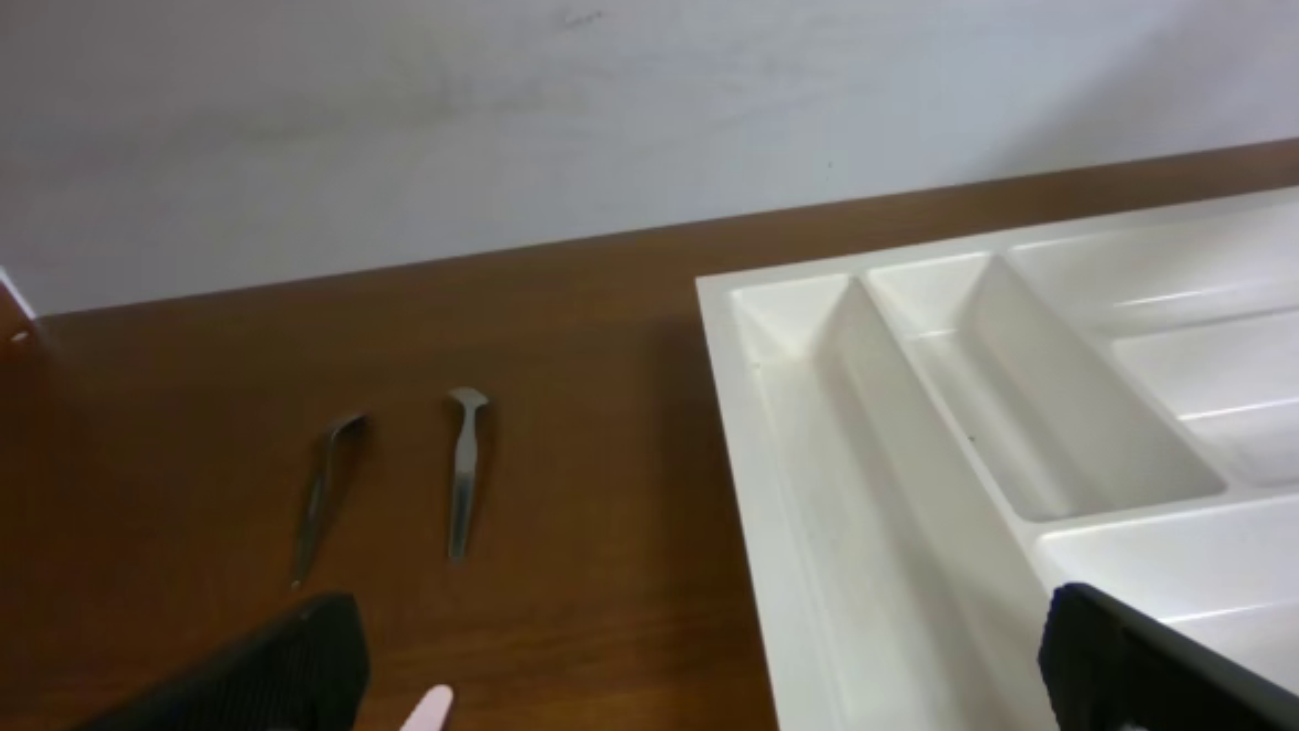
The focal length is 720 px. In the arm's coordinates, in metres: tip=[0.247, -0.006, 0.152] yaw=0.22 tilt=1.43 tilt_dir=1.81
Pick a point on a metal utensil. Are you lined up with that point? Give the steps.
Metal utensil: pixel (465, 478)
Going straight down, the gripper lands: below the picture
Offset right in the picture ≈ -0.144 m
Offset up in the picture ≈ 0.214 m
Picture right, in the arm's axes = (cos(yaw), sin(yaw)) = (cos(0.22), sin(0.22)) = (0.976, 0.218)
Picture up, in the arm's axes = (-sin(yaw), cos(yaw)) = (-0.218, 0.976)
Move = offset right · picture right + offset up · picture up = -0.144 · (0.976, 0.218) + 0.214 · (-0.218, 0.976) = (-0.187, 0.177) m
Goal = tip + move = (0.247, -0.006) + (-0.187, 0.177) = (0.060, 0.171) m
Distance to move = √((-0.187)² + 0.177²) = 0.257 m
Lined up (within 0.02 m)? 0.257 ≥ 0.02, so no
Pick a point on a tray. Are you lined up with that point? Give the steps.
Tray: pixel (1092, 400)
Going straight down, the gripper lands: below the picture
Offset right in the picture ≈ 0.166 m
Offset up in the picture ≈ 0.211 m
Picture right, in the arm's axes = (cos(yaw), sin(yaw)) = (cos(0.22), sin(0.22)) = (0.976, 0.218)
Picture up, in the arm's axes = (-sin(yaw), cos(yaw)) = (-0.218, 0.976)
Move = offset right · picture right + offset up · picture up = 0.166 · (0.976, 0.218) + 0.211 · (-0.218, 0.976) = (0.116, 0.242) m
Goal = tip + move = (0.247, -0.006) + (0.116, 0.242) = (0.363, 0.236) m
Distance to move = √(0.116² + 0.242²) = 0.268 m
Lined up (within 0.02 m)? 0.268 ≥ 0.02, so no
